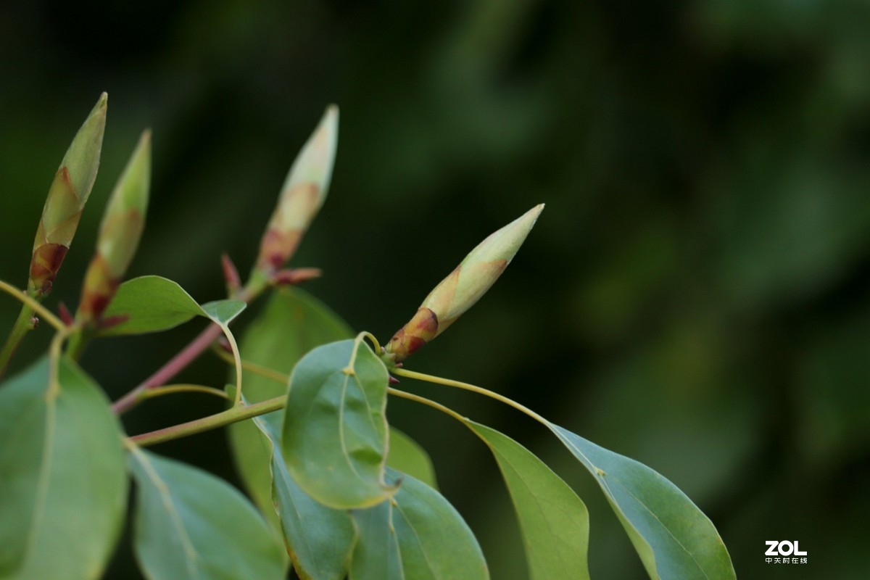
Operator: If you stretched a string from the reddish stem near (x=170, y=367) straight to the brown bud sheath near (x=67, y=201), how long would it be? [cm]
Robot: 4.3 centimetres.
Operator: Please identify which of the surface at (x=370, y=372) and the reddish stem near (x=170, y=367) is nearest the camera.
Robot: The surface at (x=370, y=372).
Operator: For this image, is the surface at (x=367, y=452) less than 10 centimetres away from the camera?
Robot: No.
